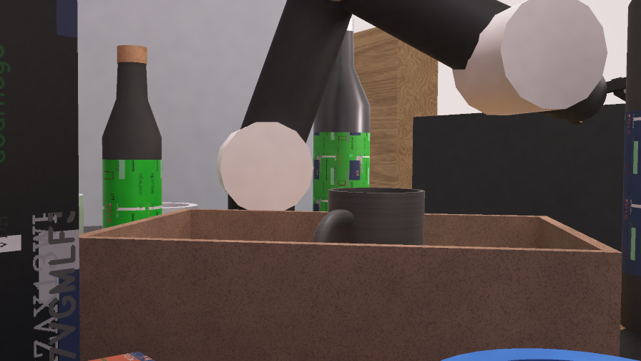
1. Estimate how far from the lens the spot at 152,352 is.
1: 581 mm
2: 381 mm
2: 381 mm
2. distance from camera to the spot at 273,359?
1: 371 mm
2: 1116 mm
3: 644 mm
1: 371 mm
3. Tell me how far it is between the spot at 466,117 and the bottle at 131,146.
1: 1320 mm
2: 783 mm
2: 783 mm
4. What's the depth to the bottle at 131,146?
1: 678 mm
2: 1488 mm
1: 678 mm
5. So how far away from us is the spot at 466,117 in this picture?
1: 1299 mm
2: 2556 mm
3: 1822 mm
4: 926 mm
1: 1299 mm
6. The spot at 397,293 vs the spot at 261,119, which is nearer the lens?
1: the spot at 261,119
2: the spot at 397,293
2: the spot at 397,293
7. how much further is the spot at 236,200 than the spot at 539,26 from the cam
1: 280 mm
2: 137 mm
2: 137 mm
